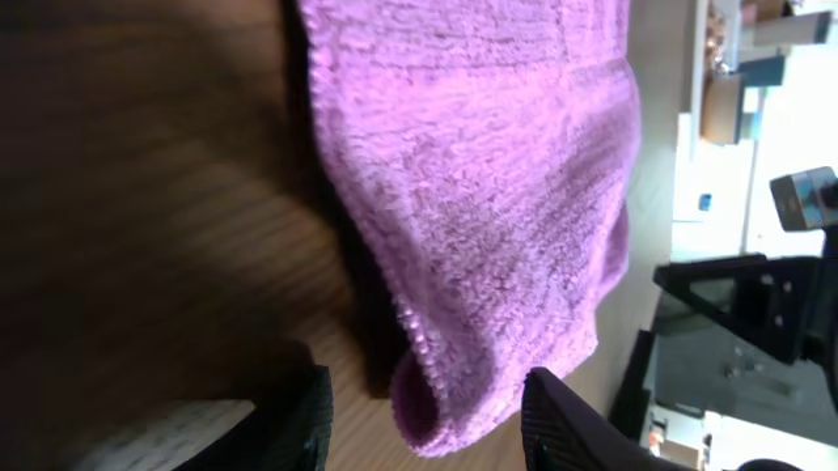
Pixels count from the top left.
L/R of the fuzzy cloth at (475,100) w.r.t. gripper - right
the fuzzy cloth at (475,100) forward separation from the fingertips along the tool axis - 8cm
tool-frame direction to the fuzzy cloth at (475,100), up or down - up
